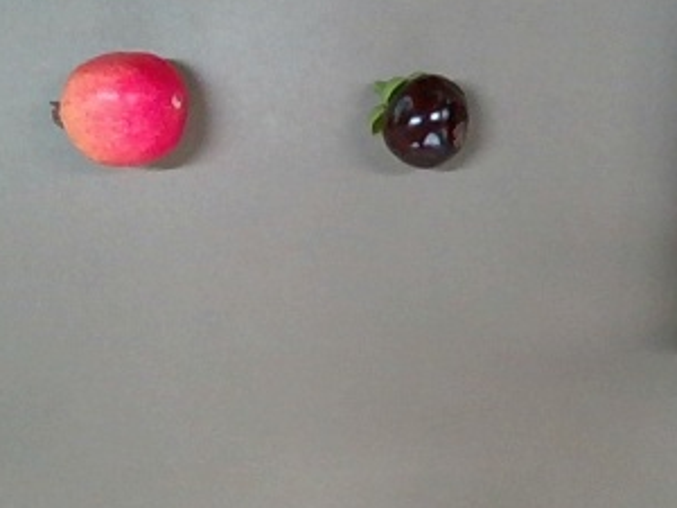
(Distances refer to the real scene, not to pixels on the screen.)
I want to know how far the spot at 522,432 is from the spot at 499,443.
1.9 cm
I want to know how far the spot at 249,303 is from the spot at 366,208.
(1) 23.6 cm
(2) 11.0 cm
2
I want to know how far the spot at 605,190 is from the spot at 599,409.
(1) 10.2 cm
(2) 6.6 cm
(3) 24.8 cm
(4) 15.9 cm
4
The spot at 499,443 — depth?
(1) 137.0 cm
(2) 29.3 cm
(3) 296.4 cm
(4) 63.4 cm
4
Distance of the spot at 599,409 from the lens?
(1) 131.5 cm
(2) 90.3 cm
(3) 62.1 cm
3
